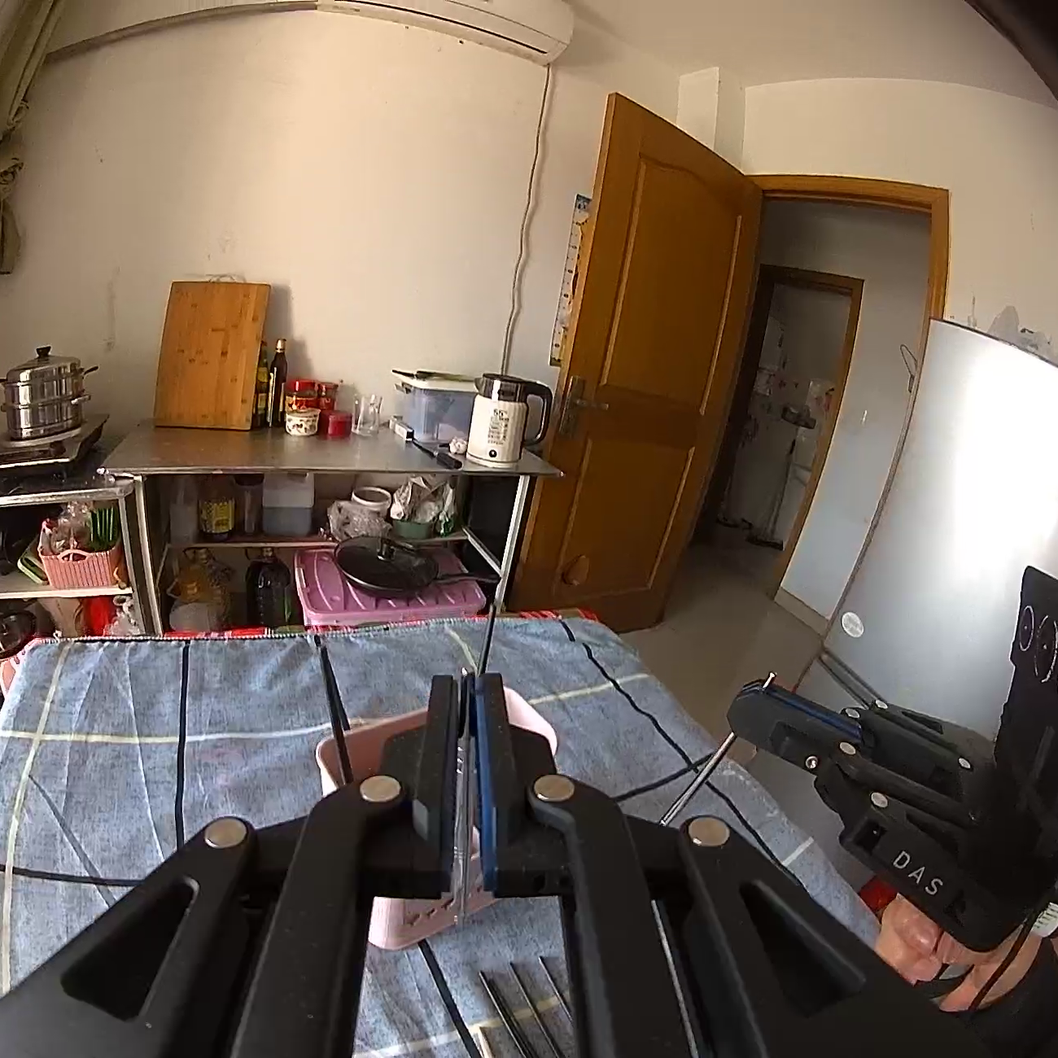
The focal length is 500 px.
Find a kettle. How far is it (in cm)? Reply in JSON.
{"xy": [500, 417], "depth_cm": 123.9}
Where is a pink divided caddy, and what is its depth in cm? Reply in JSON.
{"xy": [400, 924], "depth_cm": 25.8}
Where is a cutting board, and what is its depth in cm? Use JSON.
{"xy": [206, 383], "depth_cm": 123.1}
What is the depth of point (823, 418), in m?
3.015
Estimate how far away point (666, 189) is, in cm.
115.1
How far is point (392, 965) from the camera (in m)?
0.255
